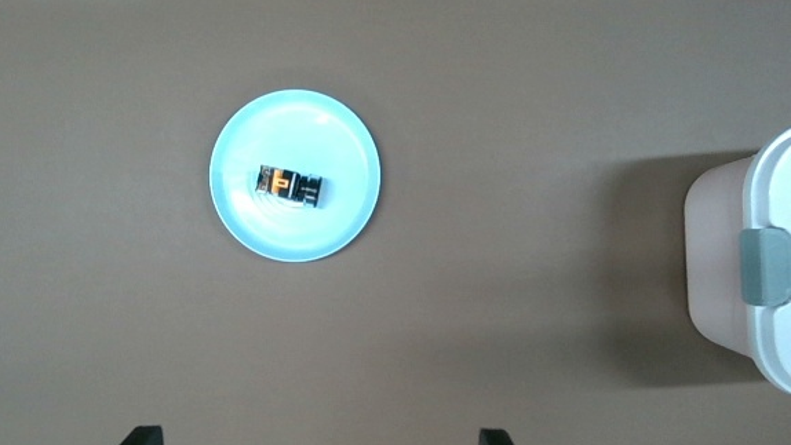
In the real world, how wide is the blue plate at (302,132)?

0.186 meters

At what distance from the camera does the blue plate at (302,132) appear?

0.591 meters

